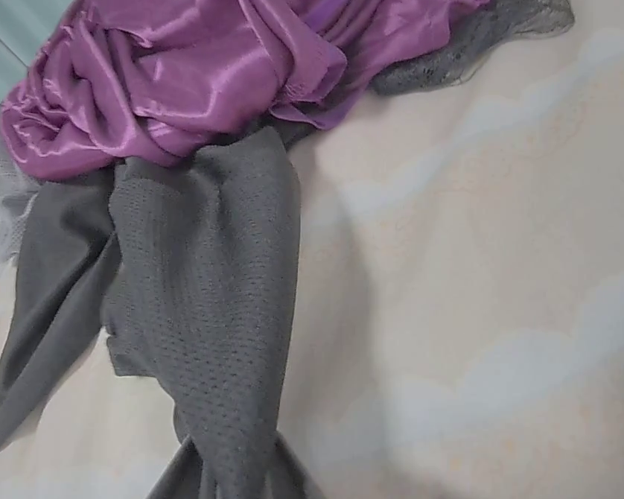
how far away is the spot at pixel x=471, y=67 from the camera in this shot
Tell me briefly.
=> In this image, the depth of the spot at pixel x=471, y=67 is roughly 5.8 inches.
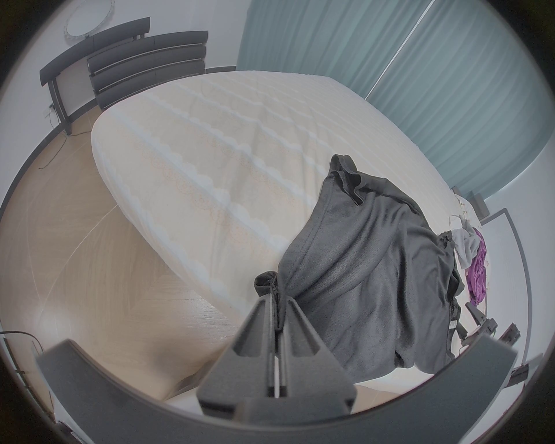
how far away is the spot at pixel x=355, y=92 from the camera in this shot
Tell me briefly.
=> In this image, the depth of the spot at pixel x=355, y=92 is roughly 40.9 inches.
